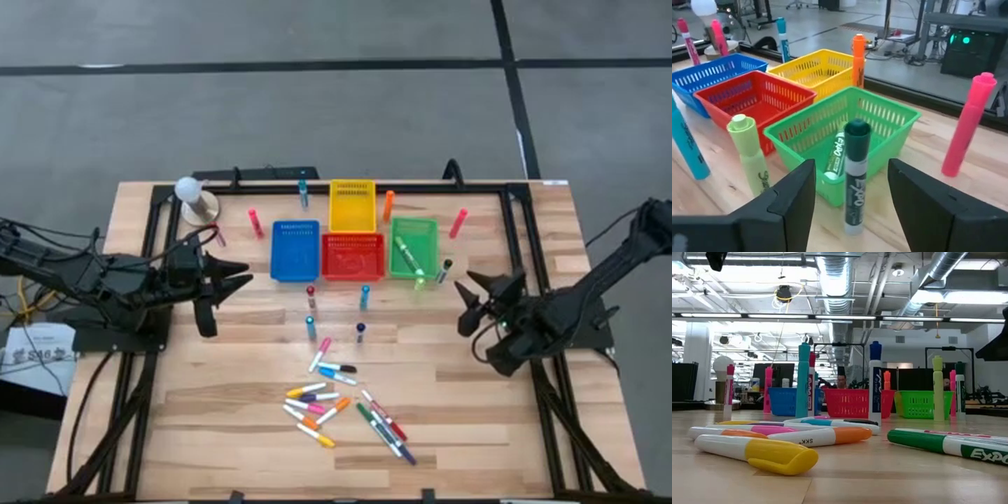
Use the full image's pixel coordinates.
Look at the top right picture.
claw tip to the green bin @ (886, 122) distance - 20.7 cm
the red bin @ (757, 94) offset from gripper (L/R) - 14.2 cm to the left
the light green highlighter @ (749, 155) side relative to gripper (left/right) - left
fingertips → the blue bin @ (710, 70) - 43.8 cm
